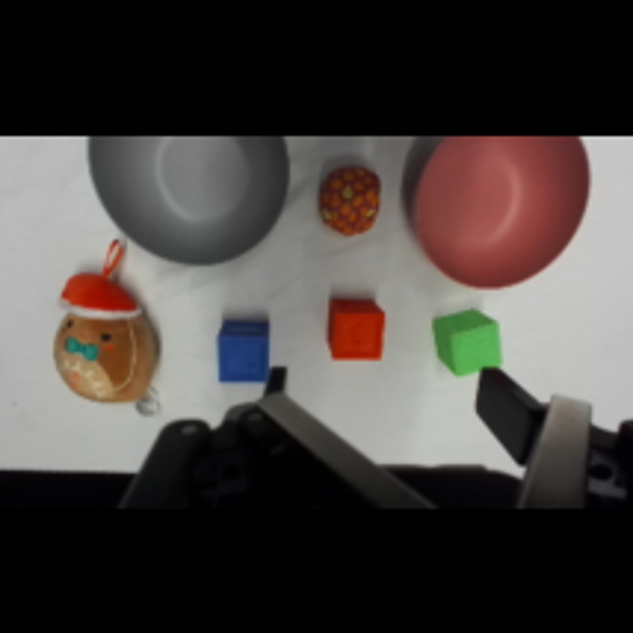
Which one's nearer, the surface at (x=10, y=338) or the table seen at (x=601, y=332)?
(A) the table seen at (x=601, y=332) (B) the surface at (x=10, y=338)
(B) the surface at (x=10, y=338)
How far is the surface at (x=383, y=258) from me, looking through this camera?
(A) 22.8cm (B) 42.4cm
(B) 42.4cm
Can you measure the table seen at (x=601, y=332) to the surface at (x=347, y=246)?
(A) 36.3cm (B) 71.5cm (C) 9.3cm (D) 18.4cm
(A) 36.3cm
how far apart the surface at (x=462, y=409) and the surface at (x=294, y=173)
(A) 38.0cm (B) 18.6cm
(A) 38.0cm
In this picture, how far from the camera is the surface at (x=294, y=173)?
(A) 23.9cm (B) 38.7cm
(B) 38.7cm
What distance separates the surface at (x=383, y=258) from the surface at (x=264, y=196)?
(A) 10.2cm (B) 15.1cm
(B) 15.1cm
